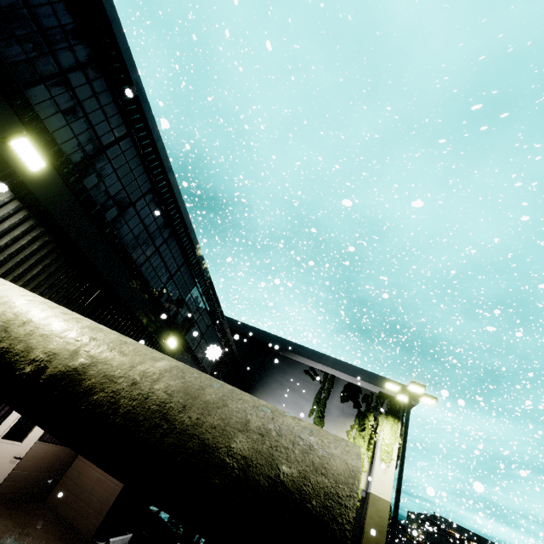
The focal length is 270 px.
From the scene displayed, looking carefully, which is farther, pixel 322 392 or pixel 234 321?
pixel 234 321

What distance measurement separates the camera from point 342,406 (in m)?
16.4

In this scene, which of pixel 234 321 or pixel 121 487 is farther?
pixel 234 321

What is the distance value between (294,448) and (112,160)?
19.2 ft

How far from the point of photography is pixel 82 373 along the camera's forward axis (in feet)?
7.92

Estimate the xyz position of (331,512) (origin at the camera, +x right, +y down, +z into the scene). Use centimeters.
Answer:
(38, 155, 176)

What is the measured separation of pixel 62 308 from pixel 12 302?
472mm

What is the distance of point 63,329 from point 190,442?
1837 mm

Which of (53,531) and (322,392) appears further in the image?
(322,392)

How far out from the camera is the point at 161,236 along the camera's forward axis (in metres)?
7.23

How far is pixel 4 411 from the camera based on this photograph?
6629mm

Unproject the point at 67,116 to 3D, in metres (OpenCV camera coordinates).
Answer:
(-3.32, -2.52, 4.41)

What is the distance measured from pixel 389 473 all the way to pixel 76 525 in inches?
529

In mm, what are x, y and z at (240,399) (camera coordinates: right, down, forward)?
(-273, 1126, 2395)

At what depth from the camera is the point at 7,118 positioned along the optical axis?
3643 millimetres

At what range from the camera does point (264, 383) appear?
1745 centimetres

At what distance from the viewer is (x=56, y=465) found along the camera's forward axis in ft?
27.9

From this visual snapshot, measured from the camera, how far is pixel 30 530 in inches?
268

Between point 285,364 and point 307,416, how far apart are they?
11.2ft

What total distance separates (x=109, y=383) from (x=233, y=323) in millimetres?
17096

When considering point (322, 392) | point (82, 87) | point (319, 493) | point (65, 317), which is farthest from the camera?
point (322, 392)

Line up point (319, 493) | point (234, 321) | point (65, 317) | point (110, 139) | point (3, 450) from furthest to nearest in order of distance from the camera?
point (234, 321) > point (3, 450) > point (110, 139) > point (65, 317) > point (319, 493)

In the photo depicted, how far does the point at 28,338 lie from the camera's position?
266 cm
